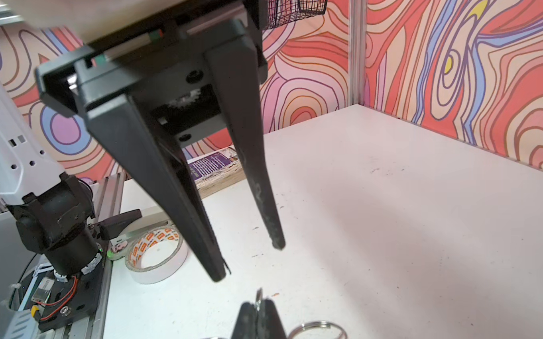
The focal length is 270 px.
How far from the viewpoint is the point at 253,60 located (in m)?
0.109

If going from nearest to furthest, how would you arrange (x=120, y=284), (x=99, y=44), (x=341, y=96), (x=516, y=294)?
(x=99, y=44), (x=516, y=294), (x=120, y=284), (x=341, y=96)

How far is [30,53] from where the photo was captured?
0.526 metres

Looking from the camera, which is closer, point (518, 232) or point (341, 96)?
point (518, 232)

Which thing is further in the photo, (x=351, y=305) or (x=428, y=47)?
(x=428, y=47)

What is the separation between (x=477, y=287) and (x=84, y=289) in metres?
0.510

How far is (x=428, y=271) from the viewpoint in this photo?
13.88 inches

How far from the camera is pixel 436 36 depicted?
24.05 inches

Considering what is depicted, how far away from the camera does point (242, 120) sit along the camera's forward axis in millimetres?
115

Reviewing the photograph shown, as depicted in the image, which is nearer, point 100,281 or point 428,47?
point 100,281

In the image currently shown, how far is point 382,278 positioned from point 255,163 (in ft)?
0.991

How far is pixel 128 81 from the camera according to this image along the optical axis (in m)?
0.100

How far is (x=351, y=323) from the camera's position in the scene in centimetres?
30.8

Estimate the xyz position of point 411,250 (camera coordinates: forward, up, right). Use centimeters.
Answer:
(38.1, -10.3, 19.0)

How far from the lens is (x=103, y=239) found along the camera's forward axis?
44.2cm

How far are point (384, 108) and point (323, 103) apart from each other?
177 millimetres

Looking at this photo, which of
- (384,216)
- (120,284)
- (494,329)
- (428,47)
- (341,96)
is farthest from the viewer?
(341,96)

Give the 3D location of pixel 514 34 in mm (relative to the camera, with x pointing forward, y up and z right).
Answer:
(490, 220, 423)

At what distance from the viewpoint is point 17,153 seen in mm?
312

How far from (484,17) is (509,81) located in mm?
121

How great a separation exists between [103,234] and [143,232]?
65 millimetres

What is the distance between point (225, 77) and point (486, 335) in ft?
1.152

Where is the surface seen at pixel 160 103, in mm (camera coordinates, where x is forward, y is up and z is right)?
(116, 28, -50)
